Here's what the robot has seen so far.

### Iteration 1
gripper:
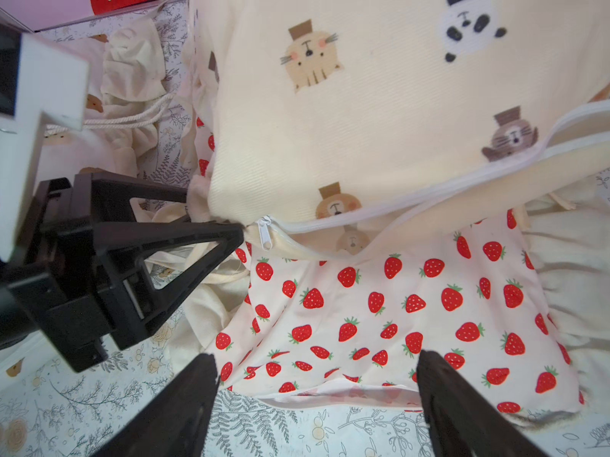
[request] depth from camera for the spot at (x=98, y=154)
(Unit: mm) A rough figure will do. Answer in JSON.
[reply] {"answer_mm": 354}
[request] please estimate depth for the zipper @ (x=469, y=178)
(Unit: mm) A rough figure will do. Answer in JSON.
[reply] {"answer_mm": 129}
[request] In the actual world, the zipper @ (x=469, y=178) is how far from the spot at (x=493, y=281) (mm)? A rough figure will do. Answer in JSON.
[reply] {"answer_mm": 128}
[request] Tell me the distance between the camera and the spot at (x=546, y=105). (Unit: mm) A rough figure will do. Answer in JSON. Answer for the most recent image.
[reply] {"answer_mm": 127}

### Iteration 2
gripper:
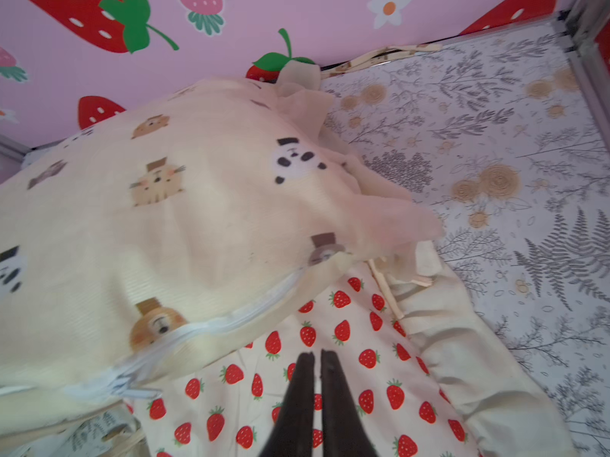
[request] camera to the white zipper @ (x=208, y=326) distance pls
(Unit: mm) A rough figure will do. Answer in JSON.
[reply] {"answer_mm": 128}
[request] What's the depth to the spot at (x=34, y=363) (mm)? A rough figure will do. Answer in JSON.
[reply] {"answer_mm": 127}
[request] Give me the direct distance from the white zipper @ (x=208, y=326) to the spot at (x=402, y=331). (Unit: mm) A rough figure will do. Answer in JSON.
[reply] {"answer_mm": 224}
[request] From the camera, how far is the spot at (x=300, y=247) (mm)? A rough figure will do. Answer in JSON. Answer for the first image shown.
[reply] {"answer_mm": 168}

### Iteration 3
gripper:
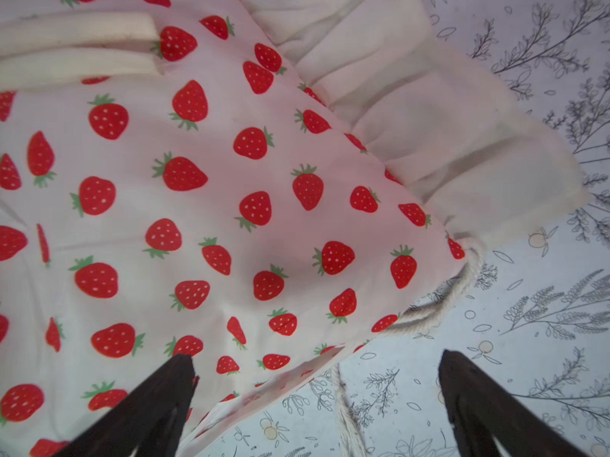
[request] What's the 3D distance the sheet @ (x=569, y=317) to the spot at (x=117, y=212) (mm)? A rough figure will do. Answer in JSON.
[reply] {"answer_mm": 270}

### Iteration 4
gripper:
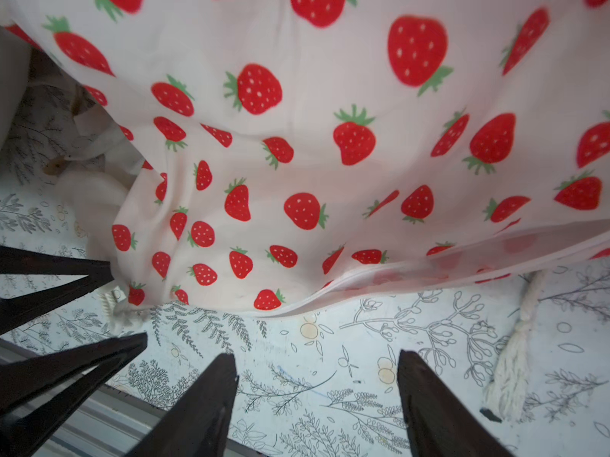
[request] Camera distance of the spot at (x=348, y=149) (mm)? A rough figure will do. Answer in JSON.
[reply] {"answer_mm": 102}
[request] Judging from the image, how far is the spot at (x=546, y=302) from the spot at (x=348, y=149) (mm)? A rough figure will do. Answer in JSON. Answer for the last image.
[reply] {"answer_mm": 140}

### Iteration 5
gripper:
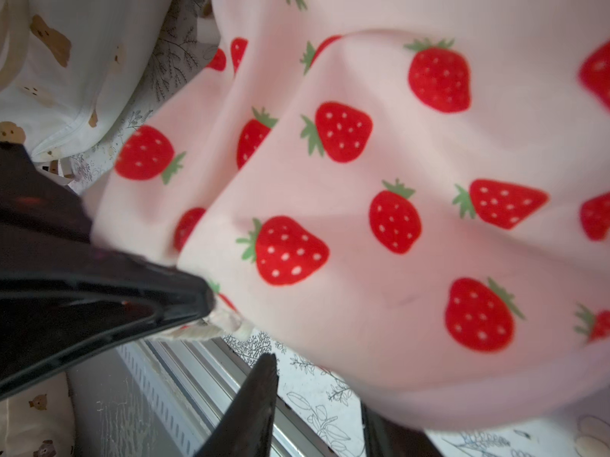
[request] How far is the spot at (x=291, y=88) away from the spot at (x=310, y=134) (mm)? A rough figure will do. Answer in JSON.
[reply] {"answer_mm": 22}

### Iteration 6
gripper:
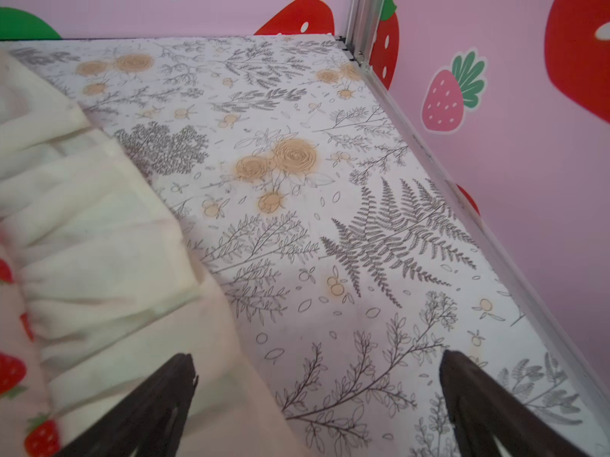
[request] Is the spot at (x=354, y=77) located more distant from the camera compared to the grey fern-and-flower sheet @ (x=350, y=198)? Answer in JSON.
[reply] {"answer": true}
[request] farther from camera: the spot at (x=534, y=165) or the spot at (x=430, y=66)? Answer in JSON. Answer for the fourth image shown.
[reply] {"answer": "spot at (x=534, y=165)"}
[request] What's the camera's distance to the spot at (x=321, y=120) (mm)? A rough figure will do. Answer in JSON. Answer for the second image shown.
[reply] {"answer_mm": 406}
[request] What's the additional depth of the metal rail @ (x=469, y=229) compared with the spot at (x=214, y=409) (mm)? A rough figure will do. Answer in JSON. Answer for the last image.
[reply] {"answer_mm": 93}
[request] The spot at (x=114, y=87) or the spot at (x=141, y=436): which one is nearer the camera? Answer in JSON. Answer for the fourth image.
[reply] {"answer": "spot at (x=114, y=87)"}
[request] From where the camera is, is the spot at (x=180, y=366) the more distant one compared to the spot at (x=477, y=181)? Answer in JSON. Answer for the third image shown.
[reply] {"answer": false}
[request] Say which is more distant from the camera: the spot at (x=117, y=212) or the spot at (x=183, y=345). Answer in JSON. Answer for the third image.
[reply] {"answer": "spot at (x=183, y=345)"}
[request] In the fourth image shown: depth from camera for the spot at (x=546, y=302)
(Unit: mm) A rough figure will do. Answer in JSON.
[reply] {"answer_mm": 137}
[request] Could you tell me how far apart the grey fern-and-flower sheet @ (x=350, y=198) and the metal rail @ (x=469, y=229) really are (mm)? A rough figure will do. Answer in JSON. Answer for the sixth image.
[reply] {"answer_mm": 110}
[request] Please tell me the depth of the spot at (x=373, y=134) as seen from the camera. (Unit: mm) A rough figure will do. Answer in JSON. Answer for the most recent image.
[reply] {"answer_mm": 273}
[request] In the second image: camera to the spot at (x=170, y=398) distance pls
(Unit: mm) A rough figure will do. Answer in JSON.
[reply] {"answer_mm": 253}
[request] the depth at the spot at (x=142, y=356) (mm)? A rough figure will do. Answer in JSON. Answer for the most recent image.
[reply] {"answer_mm": 136}
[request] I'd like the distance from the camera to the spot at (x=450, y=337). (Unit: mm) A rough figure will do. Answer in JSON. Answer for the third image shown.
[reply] {"answer_mm": 176}
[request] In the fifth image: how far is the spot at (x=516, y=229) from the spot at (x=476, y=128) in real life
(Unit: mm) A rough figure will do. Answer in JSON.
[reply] {"answer_mm": 34}
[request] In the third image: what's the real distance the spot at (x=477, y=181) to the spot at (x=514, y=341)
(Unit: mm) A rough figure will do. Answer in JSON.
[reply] {"answer_mm": 105}
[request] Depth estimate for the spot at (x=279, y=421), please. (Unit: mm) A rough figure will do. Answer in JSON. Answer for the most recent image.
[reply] {"answer_mm": 130}
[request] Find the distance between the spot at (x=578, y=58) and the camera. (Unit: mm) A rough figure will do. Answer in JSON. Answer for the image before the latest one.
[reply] {"answer_mm": 62}
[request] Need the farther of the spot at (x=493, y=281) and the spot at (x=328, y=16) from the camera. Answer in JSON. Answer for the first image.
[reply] {"answer": "spot at (x=493, y=281)"}
